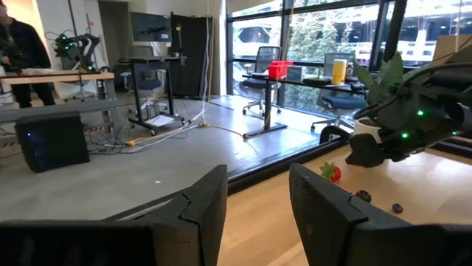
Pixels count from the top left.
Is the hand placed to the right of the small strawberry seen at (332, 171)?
No.
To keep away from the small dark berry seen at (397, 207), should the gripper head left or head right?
left
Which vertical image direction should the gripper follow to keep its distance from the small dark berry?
up
